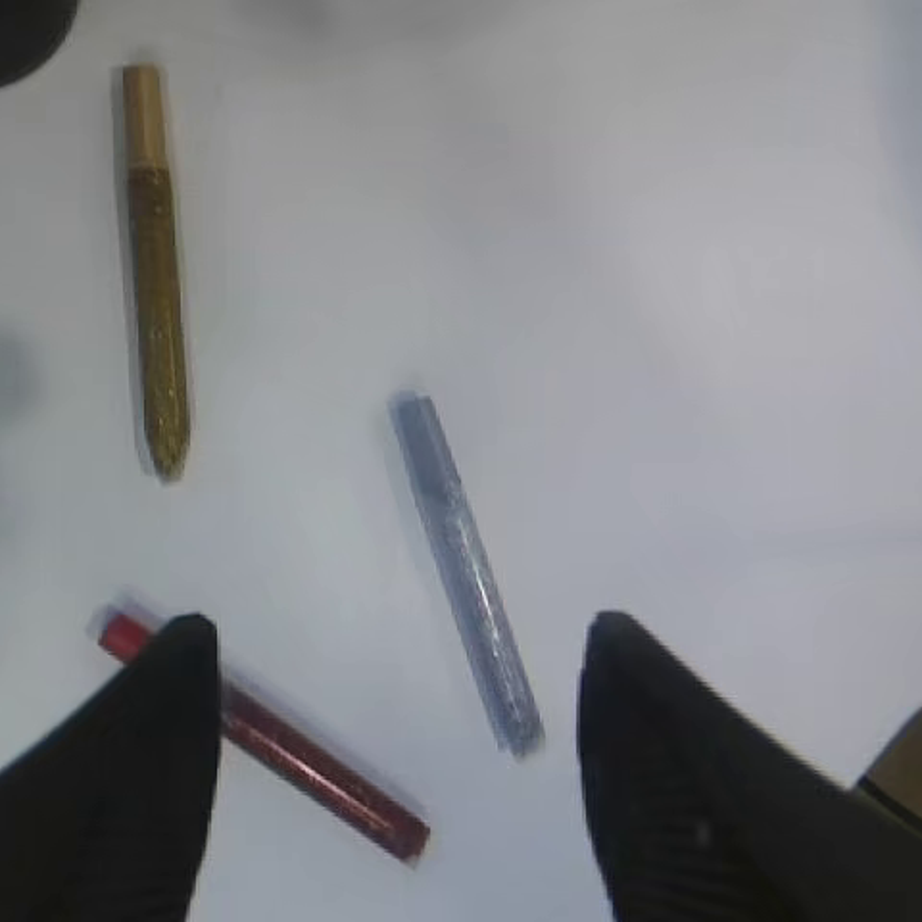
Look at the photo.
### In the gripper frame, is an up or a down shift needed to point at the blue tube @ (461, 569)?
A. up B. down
B

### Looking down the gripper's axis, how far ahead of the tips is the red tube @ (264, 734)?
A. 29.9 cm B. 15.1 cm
B

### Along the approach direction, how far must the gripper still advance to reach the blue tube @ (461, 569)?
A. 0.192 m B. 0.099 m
A

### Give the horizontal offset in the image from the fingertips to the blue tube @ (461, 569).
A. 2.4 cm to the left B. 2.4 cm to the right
B

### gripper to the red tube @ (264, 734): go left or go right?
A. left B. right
A

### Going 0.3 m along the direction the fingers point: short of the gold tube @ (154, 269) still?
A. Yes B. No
B

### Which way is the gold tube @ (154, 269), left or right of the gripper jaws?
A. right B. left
B

